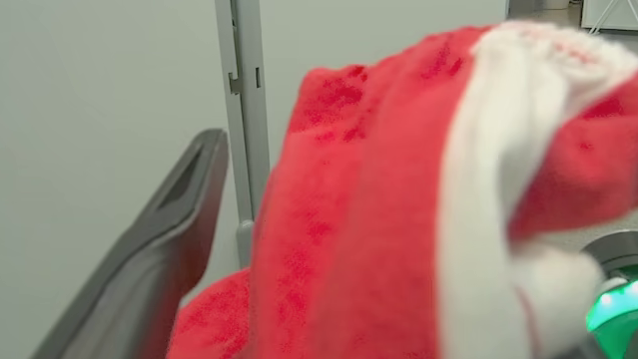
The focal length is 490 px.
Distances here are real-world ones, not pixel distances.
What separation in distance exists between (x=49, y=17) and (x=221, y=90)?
0.272m

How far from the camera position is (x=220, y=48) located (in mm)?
734

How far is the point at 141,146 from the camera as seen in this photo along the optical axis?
0.682 m

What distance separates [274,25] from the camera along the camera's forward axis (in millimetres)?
802

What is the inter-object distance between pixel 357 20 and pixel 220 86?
0.353m

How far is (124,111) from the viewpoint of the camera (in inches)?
25.53

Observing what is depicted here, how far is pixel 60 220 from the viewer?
2.052ft

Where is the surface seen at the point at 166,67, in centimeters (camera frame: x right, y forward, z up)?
(-21.7, 67.6, 15.9)

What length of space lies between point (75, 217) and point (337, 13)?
0.576 metres

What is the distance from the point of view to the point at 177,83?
0.695 metres

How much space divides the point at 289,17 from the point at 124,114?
0.333 m

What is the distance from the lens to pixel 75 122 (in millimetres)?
604

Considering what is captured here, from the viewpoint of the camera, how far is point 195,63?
2.325 feet

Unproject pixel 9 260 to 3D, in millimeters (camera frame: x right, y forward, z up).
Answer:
(-376, 593, -99)

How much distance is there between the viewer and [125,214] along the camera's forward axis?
27.24 inches

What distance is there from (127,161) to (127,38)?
0.168 m

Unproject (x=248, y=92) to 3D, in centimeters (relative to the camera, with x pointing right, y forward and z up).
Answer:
(-11.8, 80.3, 14.6)
